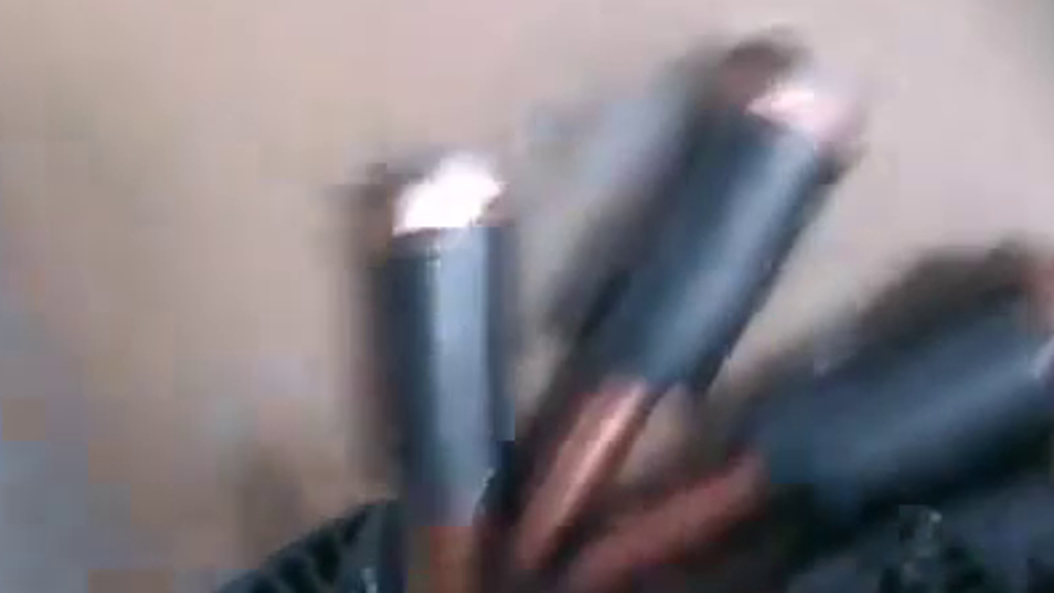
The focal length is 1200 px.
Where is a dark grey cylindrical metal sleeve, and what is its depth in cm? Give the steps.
Location: (446, 284)
Edge pixels: (444, 231), (444, 524)
Size in the image = 524 − 231 = 293 px
Real size ≈ 3.6 cm
Depth = focal length × real size ÷ size in the image = 1200 × 3.6 ÷ 293 = 14.7 cm
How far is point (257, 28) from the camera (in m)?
0.17
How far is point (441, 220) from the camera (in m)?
0.15
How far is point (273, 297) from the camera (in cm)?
17.2
